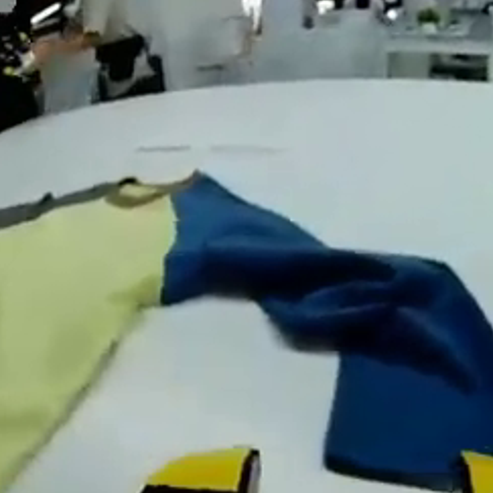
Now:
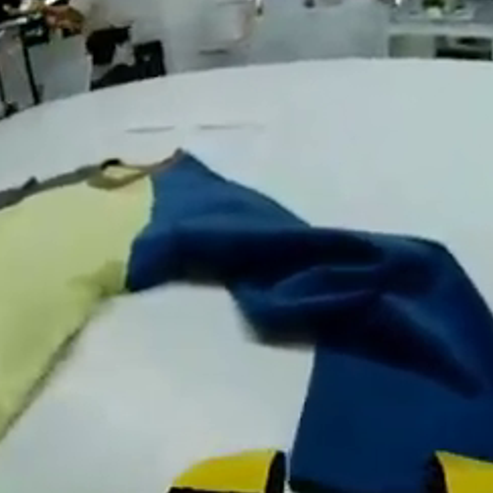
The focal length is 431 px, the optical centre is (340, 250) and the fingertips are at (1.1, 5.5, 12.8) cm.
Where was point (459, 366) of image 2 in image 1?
[460, 366]
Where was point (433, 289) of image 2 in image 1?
[438, 302]
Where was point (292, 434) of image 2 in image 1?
[325, 426]
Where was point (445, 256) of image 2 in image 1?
[448, 274]
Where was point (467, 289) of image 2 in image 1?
[468, 302]
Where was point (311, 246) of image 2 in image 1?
[331, 265]
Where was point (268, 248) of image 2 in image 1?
[292, 266]
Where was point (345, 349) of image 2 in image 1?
[367, 355]
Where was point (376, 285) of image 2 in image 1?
[390, 299]
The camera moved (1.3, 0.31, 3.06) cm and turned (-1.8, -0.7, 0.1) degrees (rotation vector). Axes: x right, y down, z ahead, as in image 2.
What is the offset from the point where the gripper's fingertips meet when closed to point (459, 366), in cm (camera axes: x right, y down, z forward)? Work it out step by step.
In image 1: (460, 366)
Lens distortion: too large to triangulate
Estimated depth ≈ 15.6 cm
Right of the camera ≈ 4.5 cm
Down from the camera ≈ 4.4 cm
From the fingertips = (right, down, depth) − fingertips = (4.5, 4.4, 15.6) − (1.1, 5.5, 12.8) = (3.4, -1.1, 2.8) cm
Would closing now pinch that exact spot? no
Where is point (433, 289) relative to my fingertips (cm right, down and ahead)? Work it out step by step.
In image 1: (438, 302)
Lens distortion: too large to triangulate
Estimated depth ≈ 18.8 cm
Right of the camera = (x − centre x) × depth / focal length = (433 − 340) × 18.8 / 431 = 4.1 cm
Down from the camera = (y − centre y) × depth / focal length = (289 − 250) × 18.8 / 431 = 1.7 cm
From the fingertips = (right, down, depth) − fingertips = (4.1, 1.7, 18.8) − (1.1, 5.5, 12.8) = (3.0, -3.8, 6.0) cm
Would closing now pinch that exact spot? no
